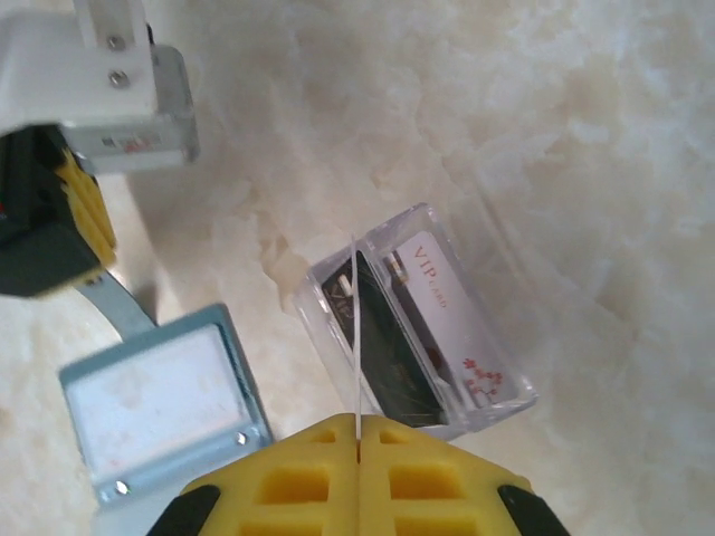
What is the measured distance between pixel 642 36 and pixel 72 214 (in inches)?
13.44

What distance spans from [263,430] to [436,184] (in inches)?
7.00

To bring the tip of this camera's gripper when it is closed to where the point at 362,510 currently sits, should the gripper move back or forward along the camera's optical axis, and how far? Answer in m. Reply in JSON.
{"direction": "back", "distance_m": 0.035}

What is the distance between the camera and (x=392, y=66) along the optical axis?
0.28 metres

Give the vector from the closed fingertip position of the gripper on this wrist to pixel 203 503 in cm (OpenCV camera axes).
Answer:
(-2.2, -0.4, -3.4)

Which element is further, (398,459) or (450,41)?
(450,41)

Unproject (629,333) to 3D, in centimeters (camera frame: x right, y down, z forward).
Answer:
(15.8, 3.5, 25.3)

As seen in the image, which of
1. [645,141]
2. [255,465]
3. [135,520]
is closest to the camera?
[255,465]

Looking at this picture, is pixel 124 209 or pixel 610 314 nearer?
pixel 610 314

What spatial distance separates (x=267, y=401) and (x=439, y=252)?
0.13m

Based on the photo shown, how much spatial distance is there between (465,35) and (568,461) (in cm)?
26.8

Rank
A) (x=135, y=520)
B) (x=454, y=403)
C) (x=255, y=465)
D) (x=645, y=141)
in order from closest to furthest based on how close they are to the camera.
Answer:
1. (x=255, y=465)
2. (x=454, y=403)
3. (x=135, y=520)
4. (x=645, y=141)

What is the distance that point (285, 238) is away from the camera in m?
0.27

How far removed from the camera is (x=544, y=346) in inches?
9.98

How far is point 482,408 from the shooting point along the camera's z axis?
194mm

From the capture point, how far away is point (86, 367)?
255 millimetres

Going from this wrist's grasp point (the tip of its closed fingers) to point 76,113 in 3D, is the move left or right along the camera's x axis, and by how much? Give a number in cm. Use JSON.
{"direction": "left", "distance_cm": 8.6}

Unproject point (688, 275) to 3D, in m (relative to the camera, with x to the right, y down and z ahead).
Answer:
(0.195, 0.001, 0.256)

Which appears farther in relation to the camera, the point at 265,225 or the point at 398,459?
the point at 265,225

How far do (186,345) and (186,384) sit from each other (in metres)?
0.02

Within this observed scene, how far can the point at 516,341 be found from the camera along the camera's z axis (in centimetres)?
25.5

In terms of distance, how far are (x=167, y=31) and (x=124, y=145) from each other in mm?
195

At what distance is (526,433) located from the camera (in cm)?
24.7

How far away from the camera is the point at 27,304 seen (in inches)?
10.56

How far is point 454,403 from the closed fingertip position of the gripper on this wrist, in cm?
11.4

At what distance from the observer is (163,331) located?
258 millimetres

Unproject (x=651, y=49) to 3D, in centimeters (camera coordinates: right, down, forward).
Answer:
(18.8, -14.3, 27.8)
